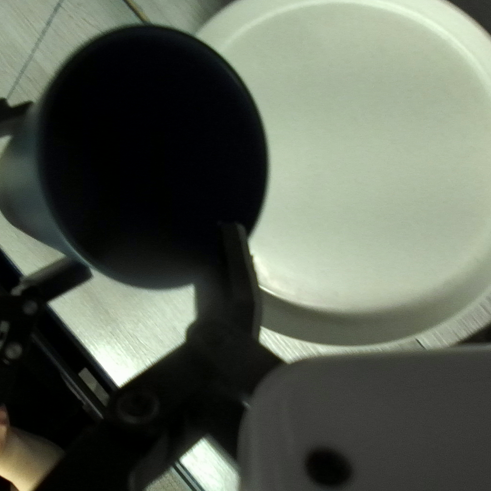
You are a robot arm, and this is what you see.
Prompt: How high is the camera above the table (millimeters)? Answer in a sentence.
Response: The camera is at 342 mm.

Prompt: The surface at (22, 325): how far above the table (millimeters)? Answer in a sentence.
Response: It's 206 mm up.

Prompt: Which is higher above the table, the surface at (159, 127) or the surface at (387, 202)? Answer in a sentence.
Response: It's the surface at (159, 127).

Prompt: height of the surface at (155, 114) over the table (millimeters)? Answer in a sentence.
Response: Its height is 163 mm.

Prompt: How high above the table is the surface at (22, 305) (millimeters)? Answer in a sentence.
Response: Its height is 203 mm.

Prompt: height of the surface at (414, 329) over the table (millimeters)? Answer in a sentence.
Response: It's 22 mm up.

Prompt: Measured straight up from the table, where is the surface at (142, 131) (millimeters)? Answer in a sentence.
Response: It's 160 mm up.

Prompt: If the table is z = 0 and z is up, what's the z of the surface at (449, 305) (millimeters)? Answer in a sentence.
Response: Its height is 17 mm.

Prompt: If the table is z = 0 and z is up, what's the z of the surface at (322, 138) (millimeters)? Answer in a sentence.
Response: It's 0 mm up.

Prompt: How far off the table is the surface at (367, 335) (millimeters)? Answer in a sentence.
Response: It's 18 mm up.

